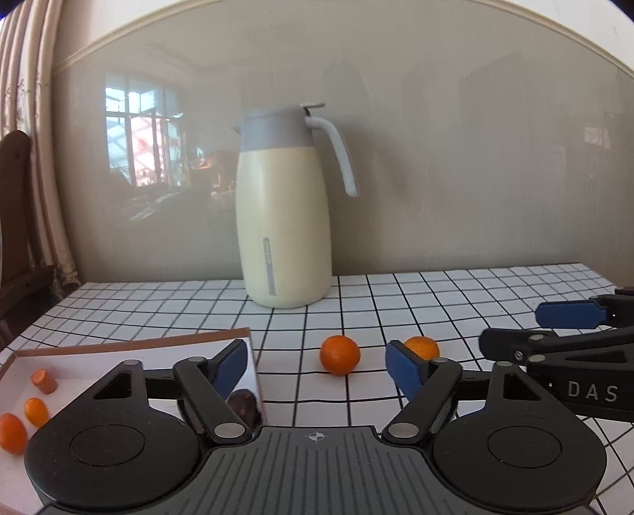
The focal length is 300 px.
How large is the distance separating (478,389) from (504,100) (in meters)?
0.58

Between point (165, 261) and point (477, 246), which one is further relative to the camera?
point (165, 261)

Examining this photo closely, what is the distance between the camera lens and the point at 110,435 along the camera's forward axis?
4.9 cm

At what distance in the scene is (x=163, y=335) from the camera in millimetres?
362

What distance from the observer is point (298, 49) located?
1.318 ft

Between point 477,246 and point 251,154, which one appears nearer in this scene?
point 251,154

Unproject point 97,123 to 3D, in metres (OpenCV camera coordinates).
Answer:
(-0.472, -0.325, 0.447)

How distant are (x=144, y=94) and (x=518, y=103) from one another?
72.8 centimetres

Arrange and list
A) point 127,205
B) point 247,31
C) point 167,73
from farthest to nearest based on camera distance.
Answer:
point 127,205
point 167,73
point 247,31

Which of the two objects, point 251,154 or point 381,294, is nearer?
point 251,154

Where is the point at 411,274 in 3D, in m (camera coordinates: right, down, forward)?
(0.166, 0.001, 0.501)

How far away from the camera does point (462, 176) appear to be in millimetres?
472

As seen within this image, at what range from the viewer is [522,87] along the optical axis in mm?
390

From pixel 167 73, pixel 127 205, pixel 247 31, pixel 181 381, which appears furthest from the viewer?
pixel 127 205

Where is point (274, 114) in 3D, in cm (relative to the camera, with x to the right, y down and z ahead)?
(-5.2, -19.8, 32.9)

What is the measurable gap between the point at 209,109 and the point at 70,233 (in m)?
0.47

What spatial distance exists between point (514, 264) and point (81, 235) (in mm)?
986

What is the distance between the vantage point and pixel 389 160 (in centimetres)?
47.1

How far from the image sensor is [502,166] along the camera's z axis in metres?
0.46

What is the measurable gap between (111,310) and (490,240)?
71.6 centimetres

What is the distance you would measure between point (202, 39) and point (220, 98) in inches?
5.53

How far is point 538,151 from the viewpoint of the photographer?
1.428ft

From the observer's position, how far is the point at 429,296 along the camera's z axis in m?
0.42
